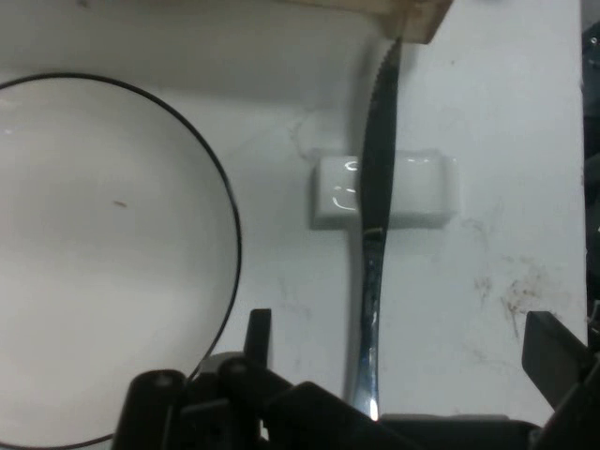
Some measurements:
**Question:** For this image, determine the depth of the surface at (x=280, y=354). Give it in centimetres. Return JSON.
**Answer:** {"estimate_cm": 28.7}

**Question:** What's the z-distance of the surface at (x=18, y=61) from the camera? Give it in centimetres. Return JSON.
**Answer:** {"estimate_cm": 30.9}

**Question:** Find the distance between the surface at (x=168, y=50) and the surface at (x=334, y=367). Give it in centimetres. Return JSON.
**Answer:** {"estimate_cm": 19.1}

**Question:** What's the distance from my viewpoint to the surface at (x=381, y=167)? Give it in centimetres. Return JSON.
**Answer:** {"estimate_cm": 28.2}

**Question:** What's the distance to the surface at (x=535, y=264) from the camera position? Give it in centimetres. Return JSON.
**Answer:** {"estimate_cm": 29.4}

